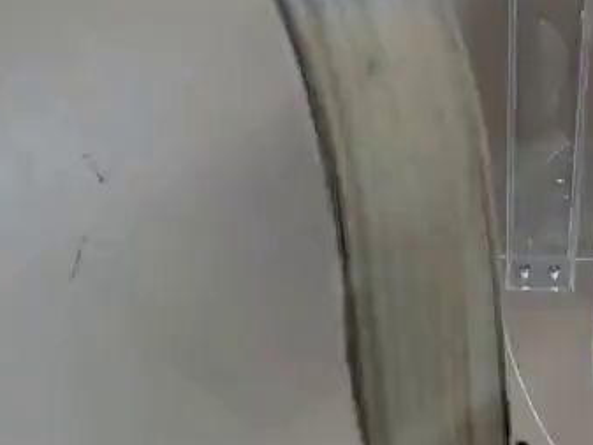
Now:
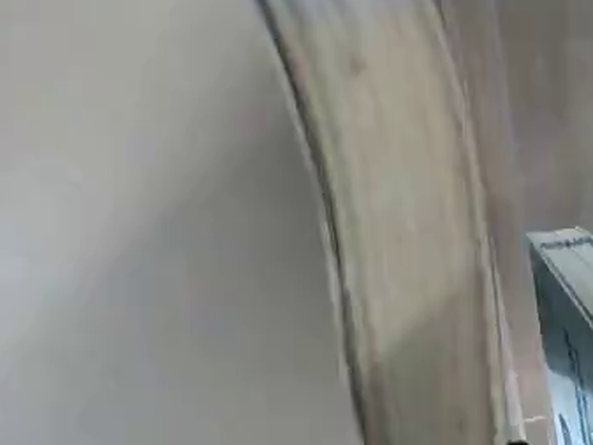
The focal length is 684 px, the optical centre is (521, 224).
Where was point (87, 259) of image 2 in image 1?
[248, 24]
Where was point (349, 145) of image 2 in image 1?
moved
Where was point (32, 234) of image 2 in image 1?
out of view
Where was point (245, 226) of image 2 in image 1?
hidden
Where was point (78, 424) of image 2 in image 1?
[204, 175]
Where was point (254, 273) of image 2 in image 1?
hidden
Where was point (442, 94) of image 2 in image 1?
moved
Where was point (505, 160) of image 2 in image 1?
out of view
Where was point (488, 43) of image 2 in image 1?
out of view
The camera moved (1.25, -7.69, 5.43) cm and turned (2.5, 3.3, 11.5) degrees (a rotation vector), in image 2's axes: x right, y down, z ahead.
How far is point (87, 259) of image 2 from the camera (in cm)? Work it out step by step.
Same point in image 1: (248, 24)
Lens distortion: small
Corrected for the turn = (248, 24) rotated by (-2.5, -3.3, -11.5) degrees = (172, 114)
Parallax in y = 114 − 259 = -145 px
Pixels from centre = 114 − 224 = -110 px
Depth = (focal length × move down − pixels from centre × move ahead) ÷ parallax = (684 × (-7.69) − (-110) × 5.43) ÷ (-145) = (-5259.96 − (-597.3)) ÷ (-145) = -4662.66 ÷ (-145) = 32.2 cm
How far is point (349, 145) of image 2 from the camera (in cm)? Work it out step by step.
Same point in image 1: it moved, so can't triangulate
Depth ≈ 8.5 cm
